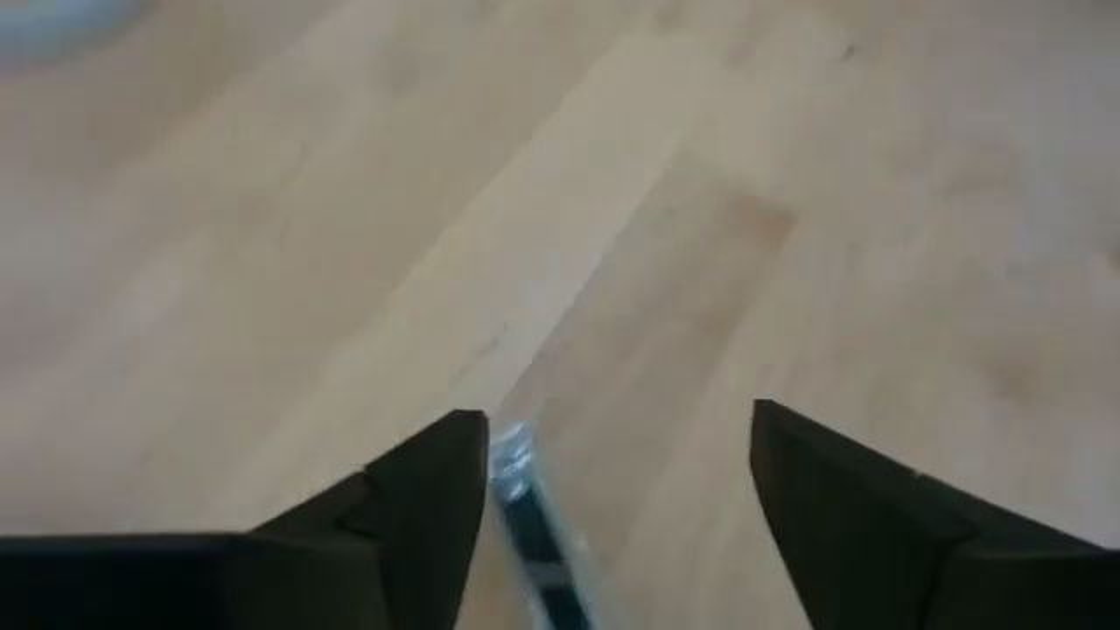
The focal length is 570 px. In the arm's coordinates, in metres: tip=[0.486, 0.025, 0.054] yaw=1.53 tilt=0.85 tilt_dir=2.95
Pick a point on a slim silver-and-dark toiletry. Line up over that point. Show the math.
Slim silver-and-dark toiletry: pixel (527, 515)
Going straight down, the gripper lands at: (568, 483)
Offset right in the picture ≈ -0.011 m
Offset up in the picture ≈ -0.008 m
Picture right, in the arm's axes = (cos(yaw), sin(yaw)) = (cos(1.53), sin(1.53)) = (0.041, 0.999)
Picture up, in the arm's axes = (-sin(yaw), cos(yaw)) = (-0.999, 0.041)
Move = offset right · picture right + offset up · picture up = -0.011 · (0.041, 0.999) + (-0.008) · (-0.999, 0.041) = (0.008, -0.011) m
Goal = tip + move = (0.486, 0.025) + (0.008, -0.011) = (0.494, 0.014) m
Length of the move = √(0.008² + (-0.011)²) = 0.014 m
Lined up before moving (within 0.02 m)? 0.014 < 0.02, so yes
